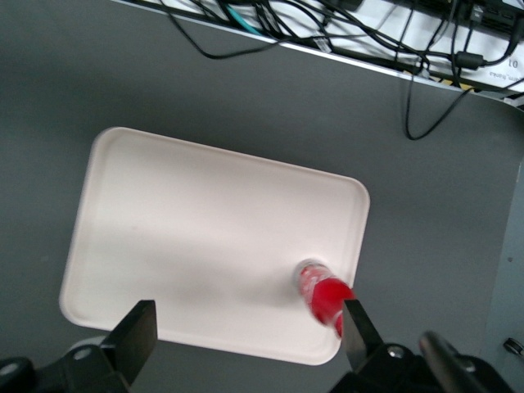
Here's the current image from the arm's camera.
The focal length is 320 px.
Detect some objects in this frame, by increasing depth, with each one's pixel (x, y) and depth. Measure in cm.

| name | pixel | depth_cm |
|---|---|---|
| red plastic bottle | [324, 293] | 33.3 |
| white rectangular tray | [217, 237] | 43.6 |

